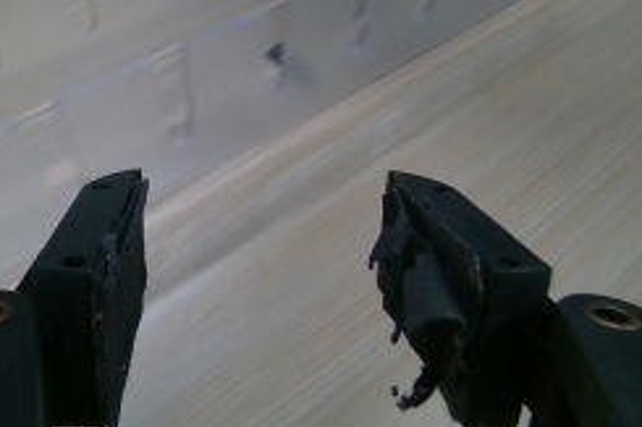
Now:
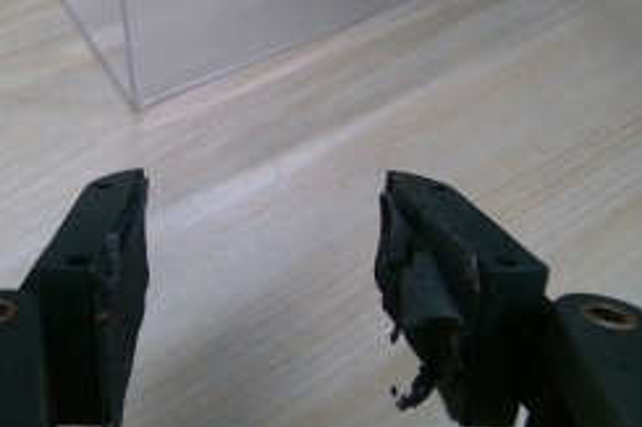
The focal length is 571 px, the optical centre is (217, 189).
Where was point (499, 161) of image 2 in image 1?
[312, 308]
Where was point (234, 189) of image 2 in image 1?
hidden
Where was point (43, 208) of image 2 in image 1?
out of view
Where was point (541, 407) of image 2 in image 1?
on the gripper
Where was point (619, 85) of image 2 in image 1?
hidden
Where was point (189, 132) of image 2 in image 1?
hidden
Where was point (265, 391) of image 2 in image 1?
out of view
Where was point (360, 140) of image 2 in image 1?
[190, 300]
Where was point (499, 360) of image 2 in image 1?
on the gripper
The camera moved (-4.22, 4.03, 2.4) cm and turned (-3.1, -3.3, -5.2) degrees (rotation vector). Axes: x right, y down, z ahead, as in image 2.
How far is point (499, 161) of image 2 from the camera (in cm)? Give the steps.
Match in image 1: (312, 308)
Lens distortion: small
With the camera's turn undone = (312, 308) rotated by (3.1, 3.3, 5.2) degrees = (335, 287)
Parallax in x = 335 - 499 = -164 px
Pixels from centre = 335 - 217 = 118 px
Depth = (focal length * move right - pixels from centre * move ahead) / parallax = (571 * (-4.22) - 118 * 2.4) / (-164) = (-2409.62 - 283.2) / (-164) = -2692.82 / (-164) = 16.4 cm
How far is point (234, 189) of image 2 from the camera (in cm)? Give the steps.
Match in image 1: hidden, so can't triangulate
Depth by eye: about 15.5 cm
